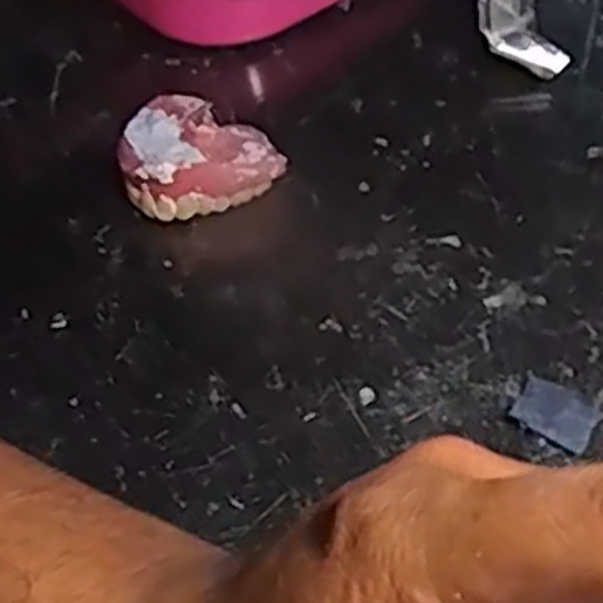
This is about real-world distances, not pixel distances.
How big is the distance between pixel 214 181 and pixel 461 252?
0.313 ft

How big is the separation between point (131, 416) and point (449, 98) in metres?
0.201

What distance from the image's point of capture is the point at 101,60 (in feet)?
1.559

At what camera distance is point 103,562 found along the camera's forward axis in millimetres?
217

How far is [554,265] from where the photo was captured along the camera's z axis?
36.5 centimetres

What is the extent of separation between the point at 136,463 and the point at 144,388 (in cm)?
3.1

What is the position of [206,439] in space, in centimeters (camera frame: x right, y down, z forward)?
(-3.1, 4.4, 32.2)

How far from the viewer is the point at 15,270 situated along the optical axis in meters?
0.380

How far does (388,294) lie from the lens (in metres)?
0.364

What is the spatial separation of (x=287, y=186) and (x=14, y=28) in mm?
186

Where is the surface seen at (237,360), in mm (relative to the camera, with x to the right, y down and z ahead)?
(-22, 20, 345)

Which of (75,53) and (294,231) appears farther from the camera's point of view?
(75,53)

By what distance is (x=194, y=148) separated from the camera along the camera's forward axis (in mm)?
383

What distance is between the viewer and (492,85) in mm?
445

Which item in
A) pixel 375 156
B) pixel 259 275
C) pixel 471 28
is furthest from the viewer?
pixel 471 28

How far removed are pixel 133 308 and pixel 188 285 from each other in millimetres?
24

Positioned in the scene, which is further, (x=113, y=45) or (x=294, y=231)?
(x=113, y=45)

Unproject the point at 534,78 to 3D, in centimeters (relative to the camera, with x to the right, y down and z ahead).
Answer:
(9.9, -9.4, 43.9)

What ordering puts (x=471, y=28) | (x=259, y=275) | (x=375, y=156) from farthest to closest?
(x=471, y=28), (x=375, y=156), (x=259, y=275)

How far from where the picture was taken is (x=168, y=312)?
36.1 cm

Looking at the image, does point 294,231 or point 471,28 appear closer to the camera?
point 294,231

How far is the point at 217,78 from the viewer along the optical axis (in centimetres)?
46.3

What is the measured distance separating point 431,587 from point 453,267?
23.9cm
